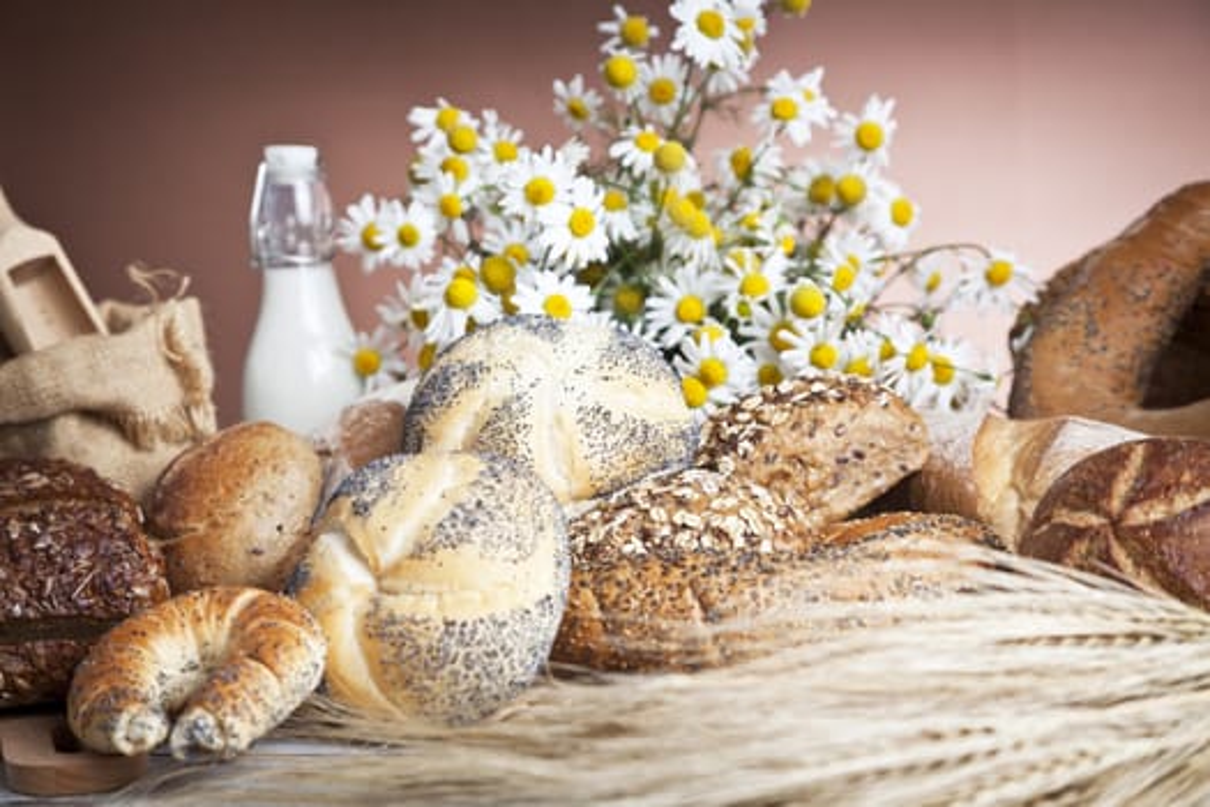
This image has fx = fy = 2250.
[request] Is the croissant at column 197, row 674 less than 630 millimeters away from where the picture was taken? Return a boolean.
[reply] False
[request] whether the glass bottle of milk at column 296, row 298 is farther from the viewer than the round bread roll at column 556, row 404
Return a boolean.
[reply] True
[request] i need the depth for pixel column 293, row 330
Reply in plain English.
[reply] In this image, the depth of pixel column 293, row 330 is roughly 1226 millimeters.
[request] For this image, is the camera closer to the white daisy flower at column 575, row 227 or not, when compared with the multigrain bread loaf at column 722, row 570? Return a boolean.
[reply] False
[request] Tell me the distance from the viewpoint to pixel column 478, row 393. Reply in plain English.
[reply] The range from the camera to pixel column 478, row 393 is 939 millimeters.
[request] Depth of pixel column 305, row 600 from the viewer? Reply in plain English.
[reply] The z-distance from the camera to pixel column 305, row 600 is 830 millimeters.
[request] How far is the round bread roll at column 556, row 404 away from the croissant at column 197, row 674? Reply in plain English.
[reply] Straight-line distance, the round bread roll at column 556, row 404 to the croissant at column 197, row 674: 206 millimeters.
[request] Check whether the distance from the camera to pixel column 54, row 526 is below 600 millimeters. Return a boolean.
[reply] False
